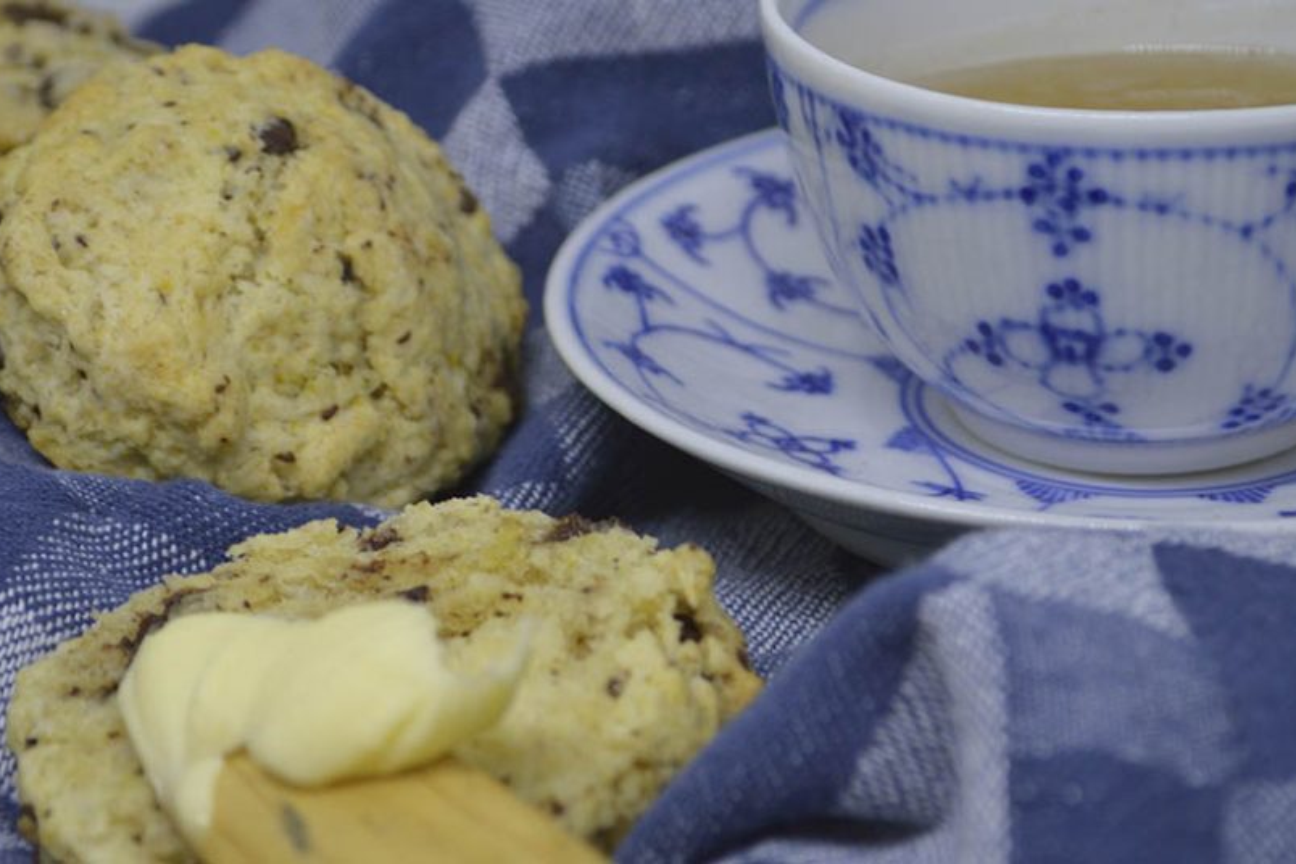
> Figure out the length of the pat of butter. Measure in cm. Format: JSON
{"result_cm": 4.2}
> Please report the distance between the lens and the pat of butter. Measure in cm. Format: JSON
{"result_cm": 34.3}
